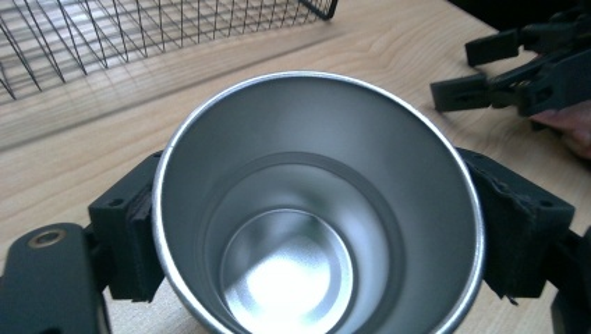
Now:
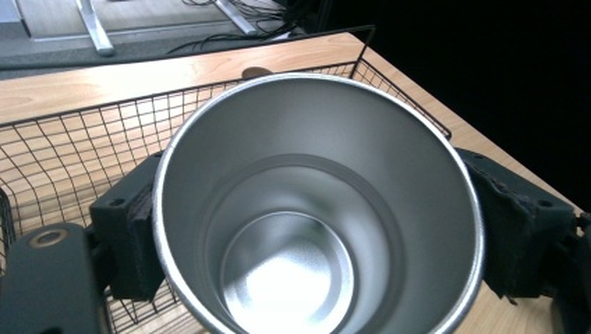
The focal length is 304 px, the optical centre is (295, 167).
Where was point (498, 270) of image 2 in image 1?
on the gripper
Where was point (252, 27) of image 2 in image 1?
out of view
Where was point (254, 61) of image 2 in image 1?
out of view
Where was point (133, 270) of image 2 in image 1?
on the gripper
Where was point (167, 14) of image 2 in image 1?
out of view
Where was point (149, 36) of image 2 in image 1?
out of view
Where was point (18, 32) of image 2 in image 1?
out of view
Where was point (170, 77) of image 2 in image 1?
out of view
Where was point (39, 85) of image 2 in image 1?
out of view
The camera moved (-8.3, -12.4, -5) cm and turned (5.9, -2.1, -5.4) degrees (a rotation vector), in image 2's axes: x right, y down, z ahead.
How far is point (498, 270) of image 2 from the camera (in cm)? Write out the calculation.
In image 1: it moves with the camera, so can't triangulate
Depth ~ 7.4 cm
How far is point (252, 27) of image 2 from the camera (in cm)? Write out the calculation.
In image 1: out of view, so can't triangulate
Depth ~ 181.2 cm
